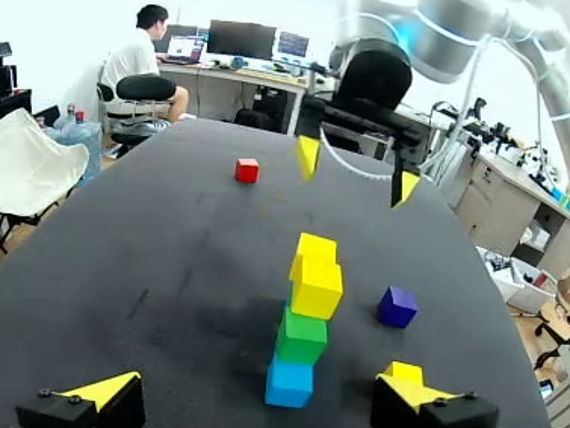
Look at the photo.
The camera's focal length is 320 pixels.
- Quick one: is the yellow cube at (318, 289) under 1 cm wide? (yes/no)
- No.
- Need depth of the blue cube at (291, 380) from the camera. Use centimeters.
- 22.0 cm.
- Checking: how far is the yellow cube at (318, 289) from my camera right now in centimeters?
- 21.7 cm.
